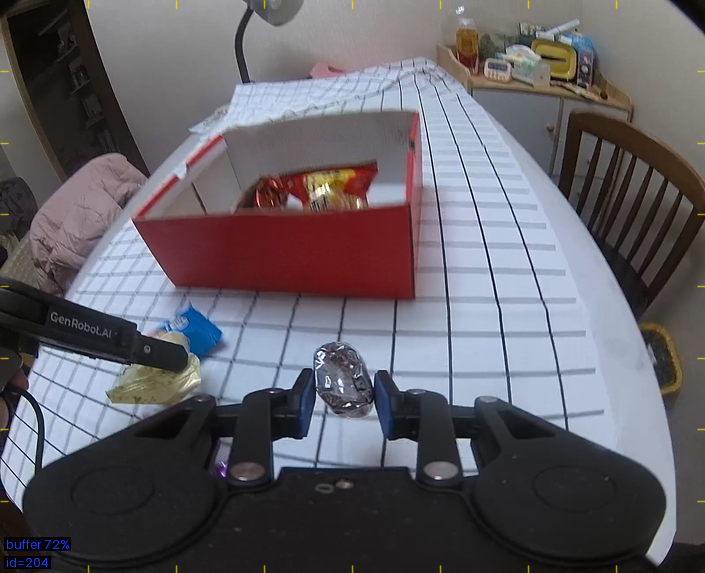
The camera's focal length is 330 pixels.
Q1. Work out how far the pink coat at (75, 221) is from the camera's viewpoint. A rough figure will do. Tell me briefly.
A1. Maybe 804 mm.

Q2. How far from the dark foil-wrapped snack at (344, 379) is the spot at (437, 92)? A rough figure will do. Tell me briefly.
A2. It comes to 823 mm.

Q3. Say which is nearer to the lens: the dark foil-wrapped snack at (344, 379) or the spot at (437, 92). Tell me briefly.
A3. The dark foil-wrapped snack at (344, 379) is nearer the lens.

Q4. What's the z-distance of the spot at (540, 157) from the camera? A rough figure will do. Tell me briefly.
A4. The spot at (540, 157) sits about 813 mm away.

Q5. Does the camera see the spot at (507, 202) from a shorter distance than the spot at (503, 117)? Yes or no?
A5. yes

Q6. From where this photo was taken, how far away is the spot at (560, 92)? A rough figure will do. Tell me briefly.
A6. Roughly 650 mm from the viewpoint.

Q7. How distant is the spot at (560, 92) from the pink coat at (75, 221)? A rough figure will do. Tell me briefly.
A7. Straight line: 1574 mm.

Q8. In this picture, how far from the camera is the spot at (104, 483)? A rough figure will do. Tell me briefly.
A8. I'd say 43 mm.

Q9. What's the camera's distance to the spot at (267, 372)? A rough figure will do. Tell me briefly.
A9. About 273 mm.

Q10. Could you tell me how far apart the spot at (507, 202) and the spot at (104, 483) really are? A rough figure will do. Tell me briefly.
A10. Straight line: 448 mm.

